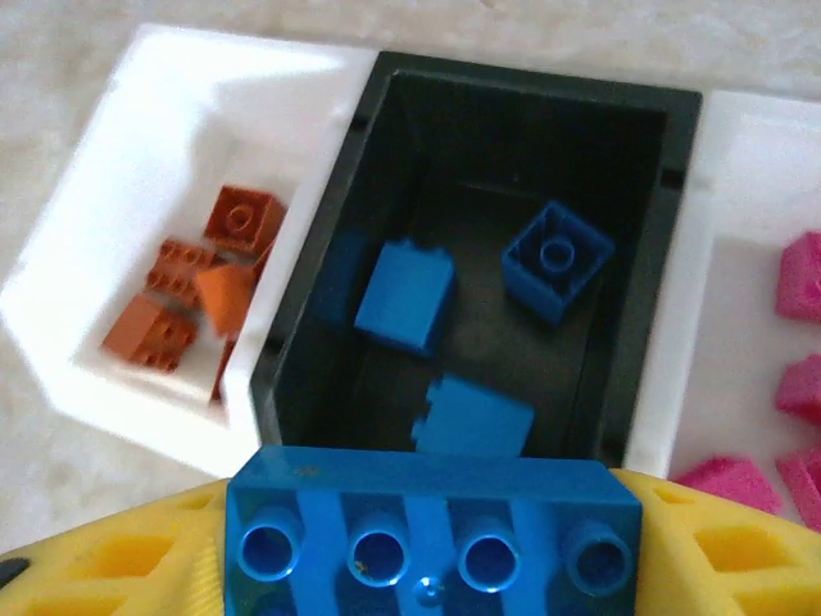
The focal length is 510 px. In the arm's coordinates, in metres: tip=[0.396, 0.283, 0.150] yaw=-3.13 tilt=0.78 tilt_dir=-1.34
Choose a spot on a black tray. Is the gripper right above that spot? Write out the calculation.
Black tray: at (457, 150)
Going straight down, the gripper lands at: (414, 504)
Error right in the image: about 0.000 m
Error up in the image: about 0.144 m
Image right, in the arm's axes = (cos(yaw), sin(yaw)) = (cos(-3.13), sin(-3.13)) = (-1.000, -0.012)
Image up, in the arm's axes = (-sin(yaw), cos(yaw)) = (0.012, -1.000)
Move = error right * image right + error up * image up = 0.000 * (-1.000, -0.012) + 0.144 * (0.012, -1.000) = (0.002, -0.144) m
New position = tip + move = (0.396, 0.283) + (0.002, -0.144) = (0.398, 0.139) m
Distance to move = sqrt(0.002^2 + (-0.144)^2) = 0.144 m
Lined up (within 0.02 m)? 0.144 >= 0.02, so no
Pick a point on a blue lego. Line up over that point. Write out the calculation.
Blue lego: at (471, 420)
Going straight down, the gripper lands at: (414, 504)
Error right in the image: about 0.000 m
Error up in the image: about 0.025 m
Image right, in the arm's axes = (cos(yaw), sin(yaw)) = (cos(-3.13), sin(-3.13)) = (-1.000, -0.012)
Image up, in the arm's axes = (-sin(yaw), cos(yaw)) = (0.012, -1.000)
Move = error right * image right + error up * image up = 0.000 * (-1.000, -0.012) + 0.025 * (0.012, -1.000) = (0.000, -0.025) m
New position = tip + move = (0.396, 0.283) + (0.000, -0.025) = (0.396, 0.258) m
Distance to move = sqrt(0.000^2 + (-0.025)^2) = 0.025 m
Lined up before the move (within 0.02 m)? 0.025 >= 0.02, so no
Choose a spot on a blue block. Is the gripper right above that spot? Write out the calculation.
Blue block: at (338, 531)
Going straight down, the gripper lands at: (414, 504)
Error right in the image: about -0.006 m
Error up in the image: about -0.003 m
Image right, in the arm's axes = (cos(yaw), sin(yaw)) = (cos(-3.13), sin(-3.13)) = (-1.000, -0.012)
Image up, in the arm's axes = (-sin(yaw), cos(yaw)) = (0.012, -1.000)
Move = error right * image right + error up * image up = -0.006 * (-1.000, -0.012) + (-0.003) * (0.012, -1.000) = (0.006, 0.003) m
New position = tip + move = (0.396, 0.283) + (0.006, 0.003) = (0.402, 0.286) m
Distance to move = sqrt(0.006^2 + 0.003^2) = 0.007 m
Lined up (within 0.02 m)? 0.007 < 0.02, so yes
